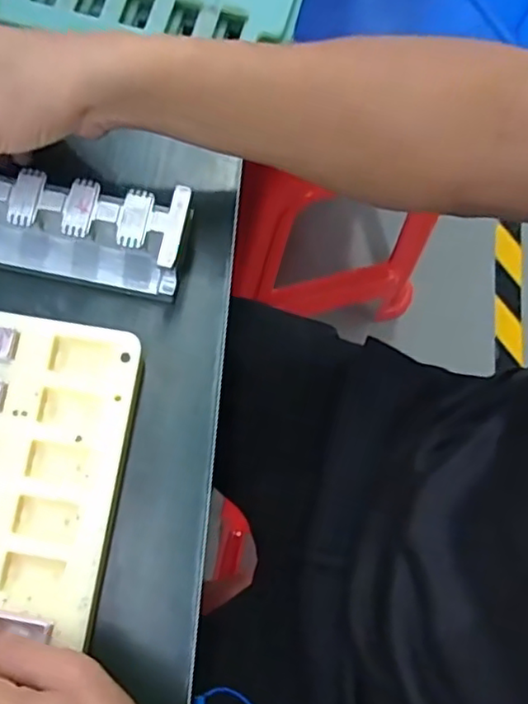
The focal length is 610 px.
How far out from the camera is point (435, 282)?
117.2 centimetres

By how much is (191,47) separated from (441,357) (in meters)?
0.98

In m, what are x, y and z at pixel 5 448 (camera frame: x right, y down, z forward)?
(-0.148, 0.056, 0.331)

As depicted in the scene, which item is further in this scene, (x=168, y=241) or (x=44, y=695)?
(x=168, y=241)

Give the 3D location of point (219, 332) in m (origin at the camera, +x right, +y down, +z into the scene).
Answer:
(-0.030, -0.010, 0.392)

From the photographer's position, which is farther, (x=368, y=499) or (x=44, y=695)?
(x=368, y=499)

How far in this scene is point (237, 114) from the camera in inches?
13.64

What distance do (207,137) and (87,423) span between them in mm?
175

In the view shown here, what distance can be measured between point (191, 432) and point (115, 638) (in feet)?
0.42

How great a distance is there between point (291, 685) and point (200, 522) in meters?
0.15

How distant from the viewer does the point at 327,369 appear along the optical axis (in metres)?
0.52

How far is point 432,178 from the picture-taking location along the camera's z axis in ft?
1.17

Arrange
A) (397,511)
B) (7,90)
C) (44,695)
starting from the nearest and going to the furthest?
(44,695), (7,90), (397,511)

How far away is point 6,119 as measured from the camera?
331 mm

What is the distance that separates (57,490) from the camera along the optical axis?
0.33 m

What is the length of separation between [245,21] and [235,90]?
0.14 metres

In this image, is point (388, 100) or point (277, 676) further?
point (277, 676)

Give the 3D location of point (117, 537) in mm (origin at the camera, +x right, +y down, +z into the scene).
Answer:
(-87, 111, 344)

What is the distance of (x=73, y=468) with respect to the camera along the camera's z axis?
0.33 m

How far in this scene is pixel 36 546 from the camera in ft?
1.04

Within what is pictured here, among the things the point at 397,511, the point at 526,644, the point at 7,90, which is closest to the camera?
the point at 526,644

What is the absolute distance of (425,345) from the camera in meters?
1.22

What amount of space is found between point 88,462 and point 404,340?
3.161 ft
